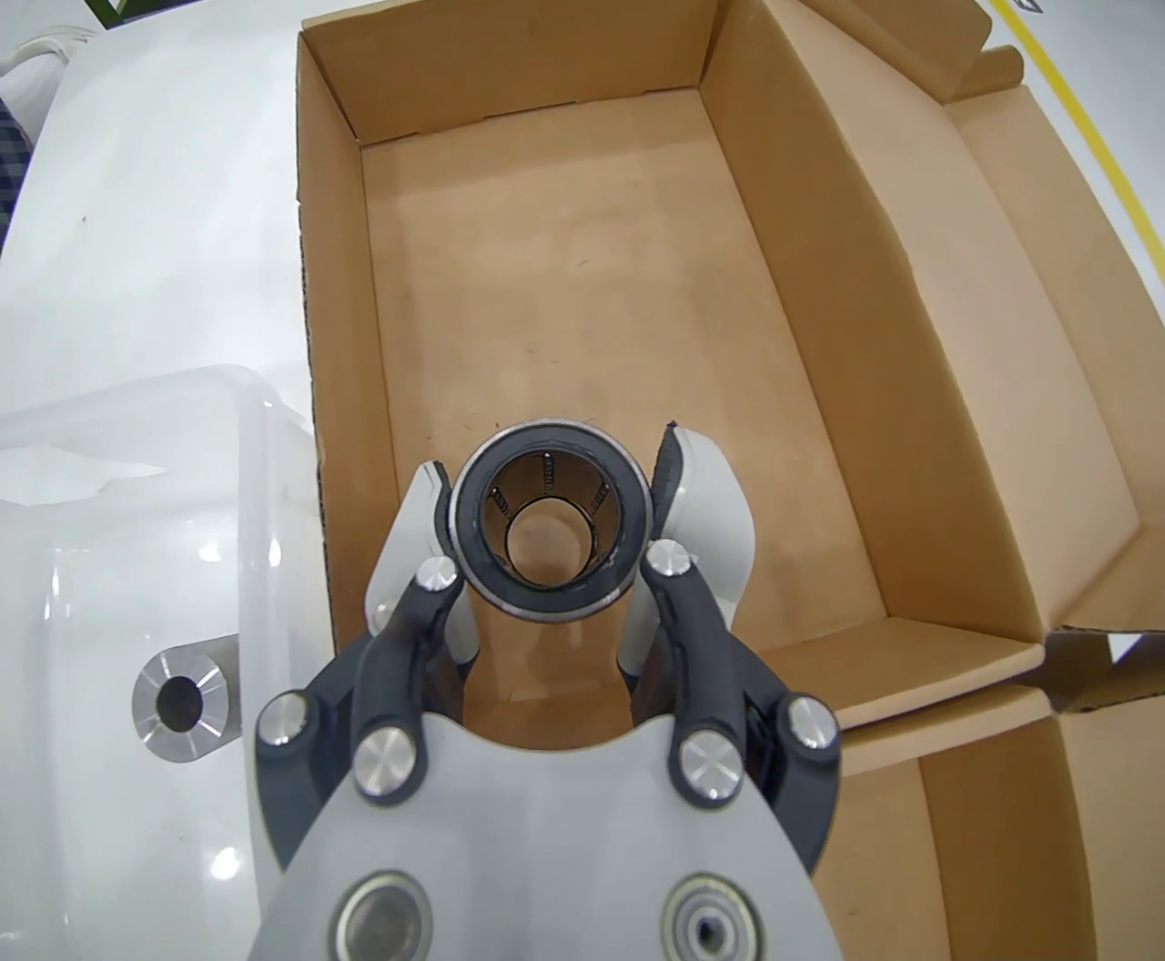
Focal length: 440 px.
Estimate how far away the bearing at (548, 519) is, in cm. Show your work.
True size ≈ 5.0 cm
Opposite edges: (513, 616), (584, 425)
Size in pixels = √((584 − 513)² + (616 − 425)²) = 204 px
Distance = focal length × true size / size in pixels = 440 × 5.0 / 204 = 10.8 cm
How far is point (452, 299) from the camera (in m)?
0.219
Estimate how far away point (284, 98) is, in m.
0.259
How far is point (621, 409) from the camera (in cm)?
20.4
